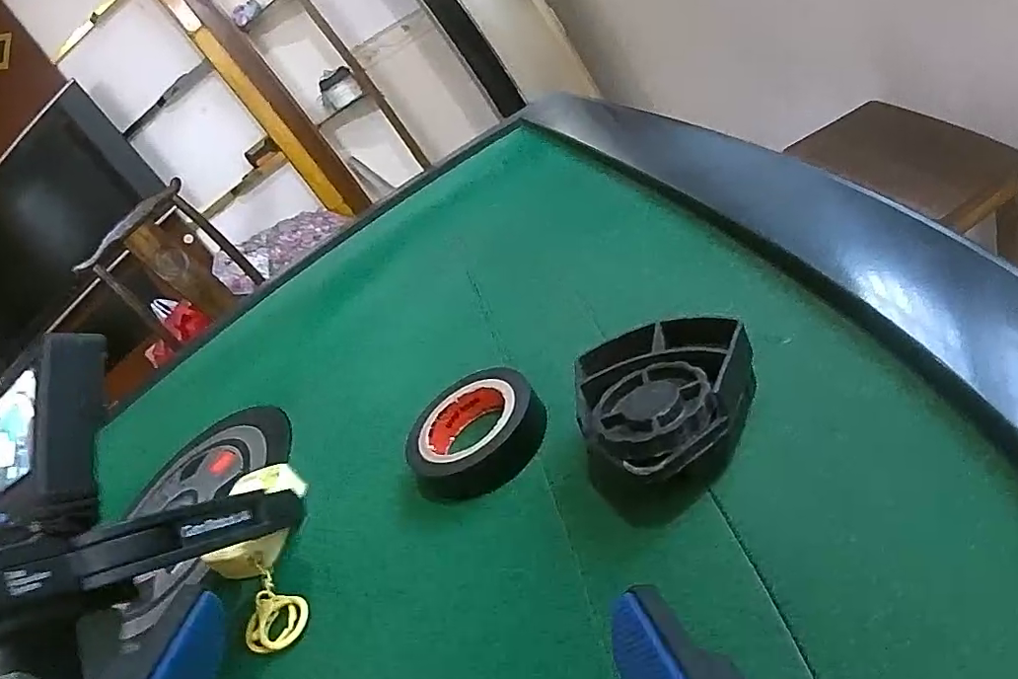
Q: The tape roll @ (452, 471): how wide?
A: About 5.8 centimetres
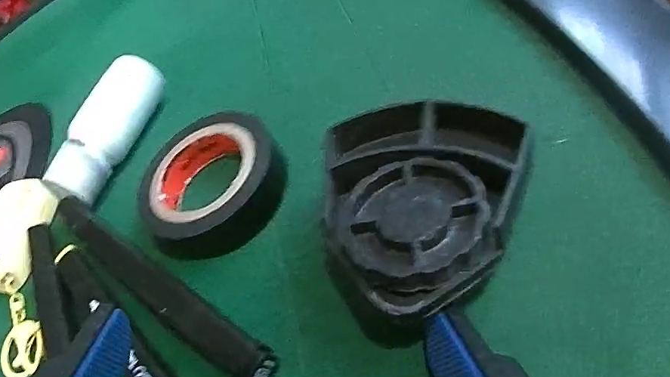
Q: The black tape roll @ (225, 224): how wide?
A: About 5.7 centimetres
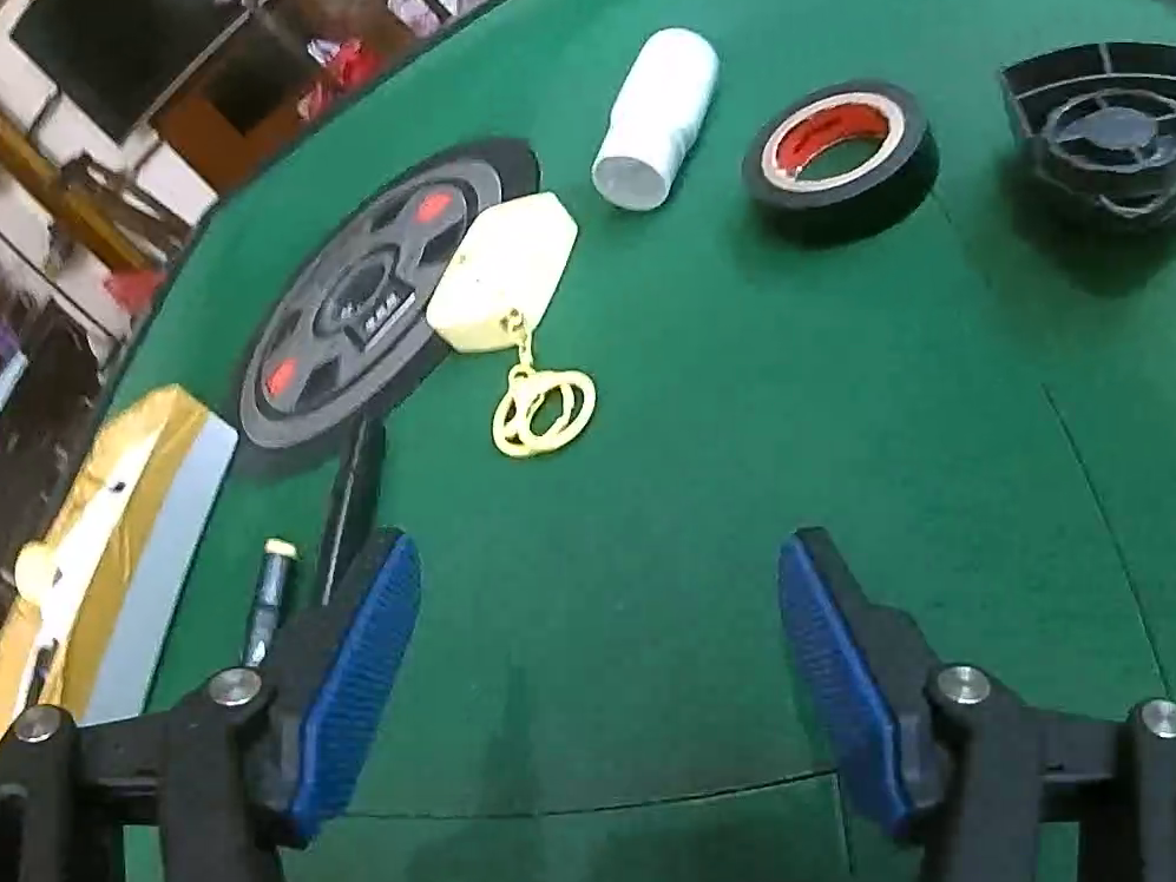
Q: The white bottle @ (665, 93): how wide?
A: About 3.4 centimetres
